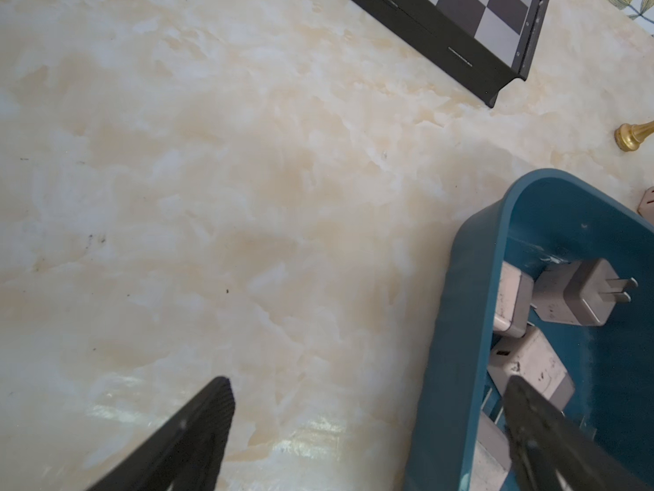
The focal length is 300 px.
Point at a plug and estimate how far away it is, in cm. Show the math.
Position in the image: (578, 290)
Endpoints: (585, 260), (585, 325)
Size in pixels = 325 − 260 = 65 px
True size ≈ 4.1 cm
Distance = focal length × true size / size in pixels = 300 × 4.1 / 65 = 18.9 cm
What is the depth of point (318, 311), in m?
0.176
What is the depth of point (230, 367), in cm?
15.5
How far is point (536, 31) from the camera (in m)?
0.245
